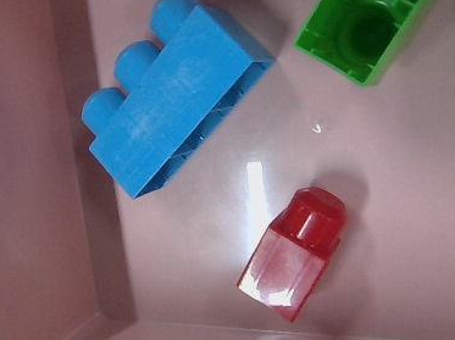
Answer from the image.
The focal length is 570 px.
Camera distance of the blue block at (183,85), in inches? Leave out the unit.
10.5
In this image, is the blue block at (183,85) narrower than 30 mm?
no
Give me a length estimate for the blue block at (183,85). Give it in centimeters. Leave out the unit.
9.7
